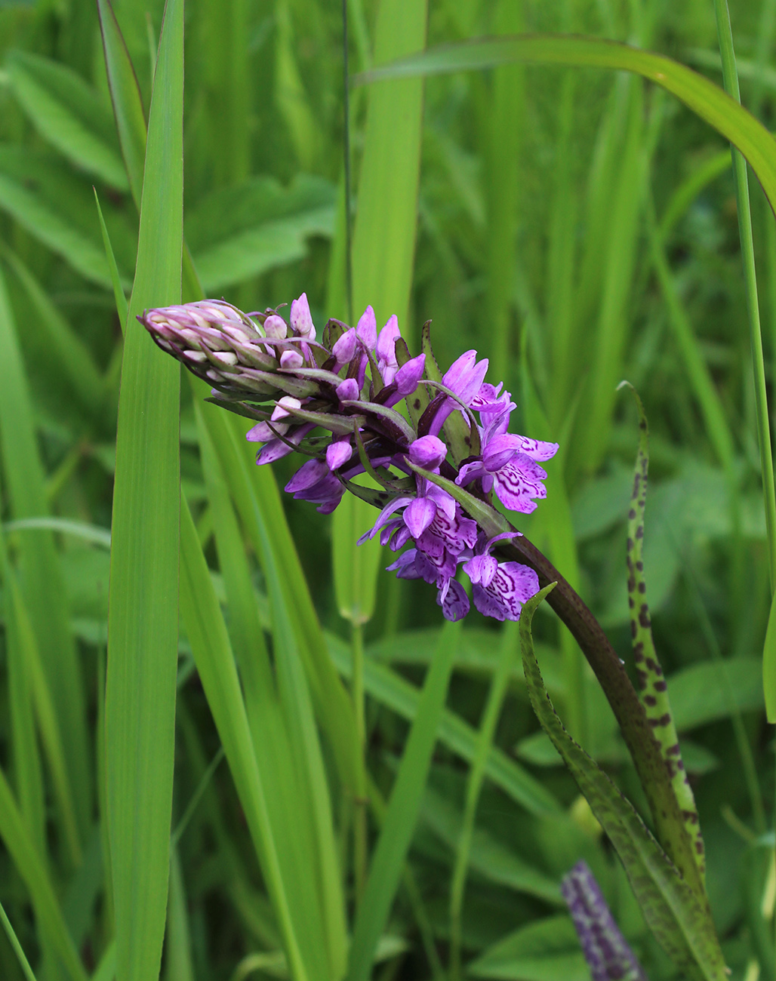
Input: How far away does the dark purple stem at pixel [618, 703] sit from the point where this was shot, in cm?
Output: Approx. 18.3 centimeters
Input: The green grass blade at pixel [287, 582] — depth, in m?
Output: Approx. 0.224 meters
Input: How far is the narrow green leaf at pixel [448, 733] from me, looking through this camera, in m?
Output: Approx. 0.284 meters
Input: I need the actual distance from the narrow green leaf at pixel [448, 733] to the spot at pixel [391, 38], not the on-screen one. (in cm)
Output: Approx. 16.5 centimeters
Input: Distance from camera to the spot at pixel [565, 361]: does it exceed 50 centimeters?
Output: No
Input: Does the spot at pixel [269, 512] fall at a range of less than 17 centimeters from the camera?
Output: No
